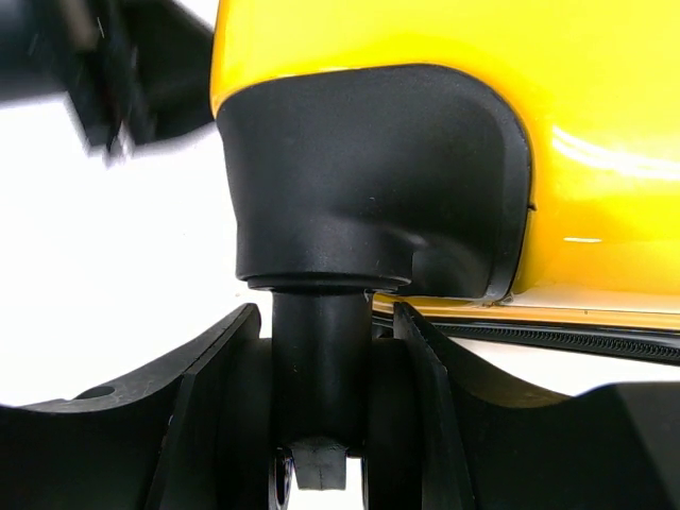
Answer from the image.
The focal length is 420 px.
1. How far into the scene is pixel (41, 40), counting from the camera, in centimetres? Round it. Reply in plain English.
Pixel (41, 40) has a depth from the camera of 15 cm.
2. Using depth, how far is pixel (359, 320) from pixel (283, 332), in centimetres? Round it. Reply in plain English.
The straight-line distance between pixel (359, 320) and pixel (283, 332) is 2 cm.
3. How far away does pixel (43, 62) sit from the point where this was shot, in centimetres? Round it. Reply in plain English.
Pixel (43, 62) is at a depth of 15 cm.
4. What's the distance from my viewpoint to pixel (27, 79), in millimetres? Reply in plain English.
Pixel (27, 79) lies at roughly 153 mm from the camera.
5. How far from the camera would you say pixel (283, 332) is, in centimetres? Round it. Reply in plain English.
From where the picture was taken, pixel (283, 332) is about 10 cm away.
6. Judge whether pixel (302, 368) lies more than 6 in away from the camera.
Nope.
